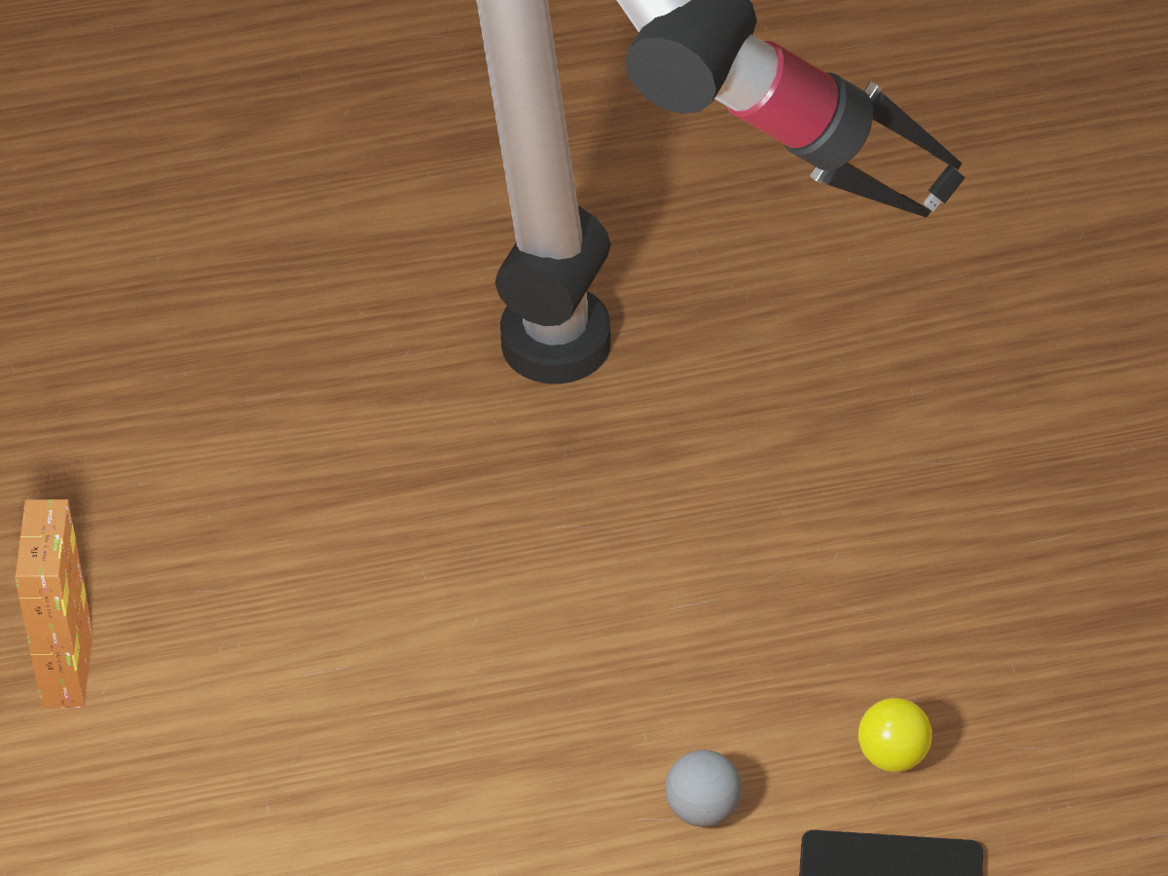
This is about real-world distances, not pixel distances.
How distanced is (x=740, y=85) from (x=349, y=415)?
66.9 centimetres

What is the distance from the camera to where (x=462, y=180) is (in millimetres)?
3880

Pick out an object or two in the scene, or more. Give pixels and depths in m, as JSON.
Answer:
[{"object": "USB stick", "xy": [943, 188], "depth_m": 3.341}, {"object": "ball", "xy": [703, 788], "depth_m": 3.311}]

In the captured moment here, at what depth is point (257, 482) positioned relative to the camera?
3625 millimetres

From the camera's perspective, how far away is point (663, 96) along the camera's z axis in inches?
124.78

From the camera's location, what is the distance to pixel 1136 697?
3441 mm

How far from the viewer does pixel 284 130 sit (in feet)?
12.898

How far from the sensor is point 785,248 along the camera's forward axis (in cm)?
381.0

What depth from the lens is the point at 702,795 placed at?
10.862 ft

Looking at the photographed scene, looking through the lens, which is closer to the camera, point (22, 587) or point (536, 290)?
point (22, 587)

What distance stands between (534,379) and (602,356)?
68mm

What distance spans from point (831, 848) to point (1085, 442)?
1.749 feet

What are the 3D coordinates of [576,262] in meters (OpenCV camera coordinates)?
(-0.007, -0.165, 3.609)

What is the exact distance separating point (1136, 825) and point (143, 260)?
114.9 centimetres

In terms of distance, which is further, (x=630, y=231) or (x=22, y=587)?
(x=630, y=231)

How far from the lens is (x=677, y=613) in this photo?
3.513 metres

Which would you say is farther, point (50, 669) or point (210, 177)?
point (210, 177)

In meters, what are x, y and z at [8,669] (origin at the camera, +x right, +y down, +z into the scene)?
(-0.521, 0.209, 3.486)
